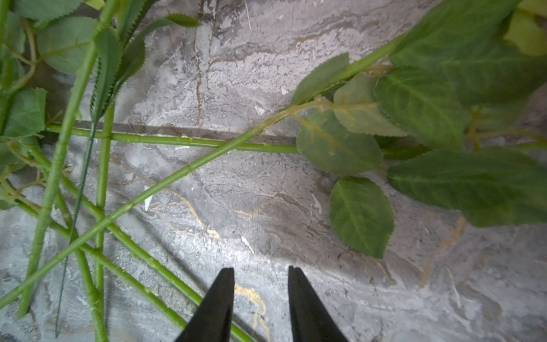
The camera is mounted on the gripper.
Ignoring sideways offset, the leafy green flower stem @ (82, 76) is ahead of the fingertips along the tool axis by 52 mm.
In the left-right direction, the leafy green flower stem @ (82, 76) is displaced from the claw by 101 mm to the left.
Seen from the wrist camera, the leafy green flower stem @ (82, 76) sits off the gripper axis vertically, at 83 mm up.
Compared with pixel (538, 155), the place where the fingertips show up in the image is lower.
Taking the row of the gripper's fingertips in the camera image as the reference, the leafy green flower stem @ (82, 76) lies above it.
